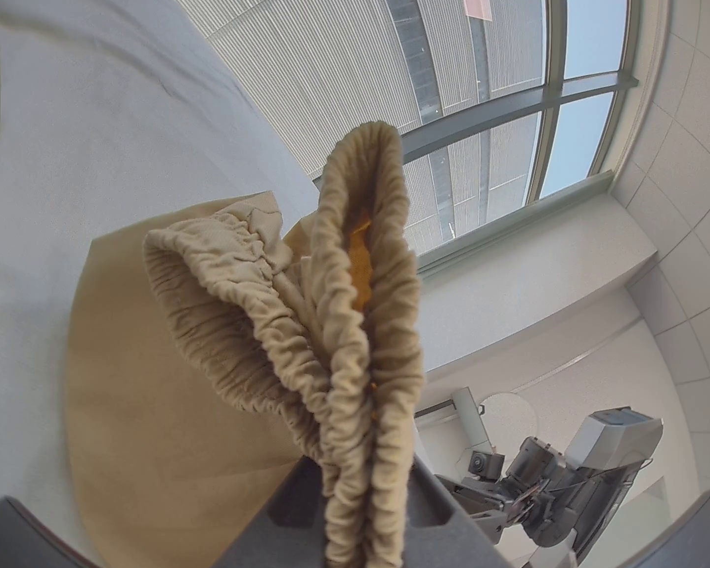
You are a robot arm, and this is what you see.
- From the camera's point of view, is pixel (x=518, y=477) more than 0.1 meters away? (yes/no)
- yes
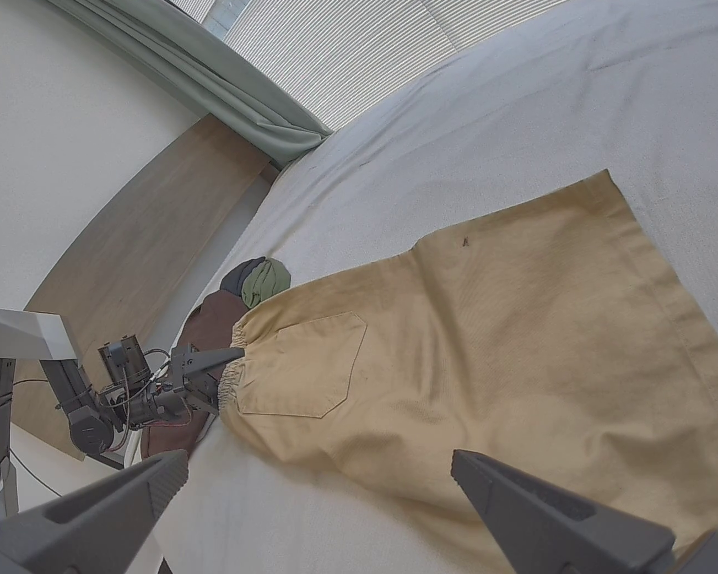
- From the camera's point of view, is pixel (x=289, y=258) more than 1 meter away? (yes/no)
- no
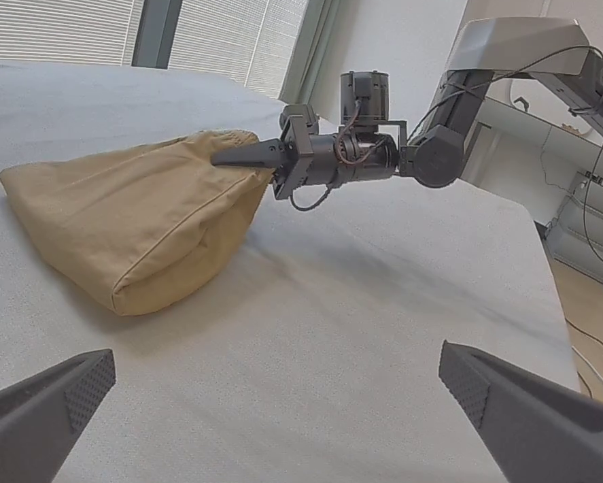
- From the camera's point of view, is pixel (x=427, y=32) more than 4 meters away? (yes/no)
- no
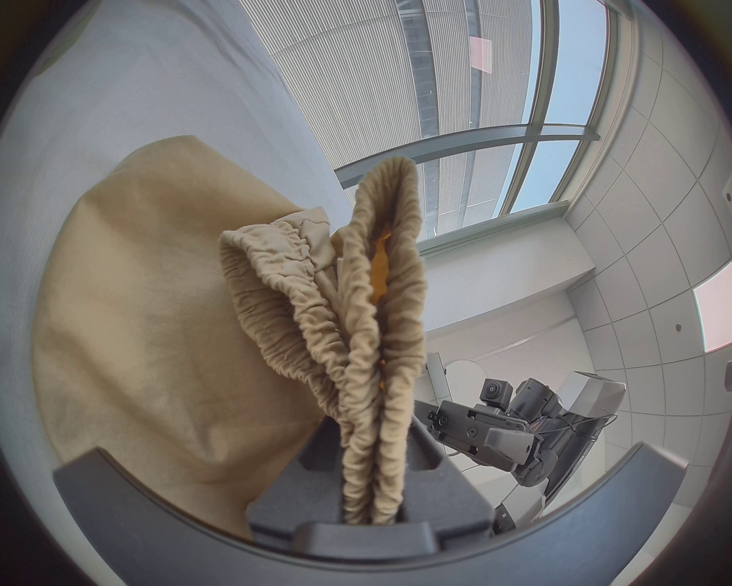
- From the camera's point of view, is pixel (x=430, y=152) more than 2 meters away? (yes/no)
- no
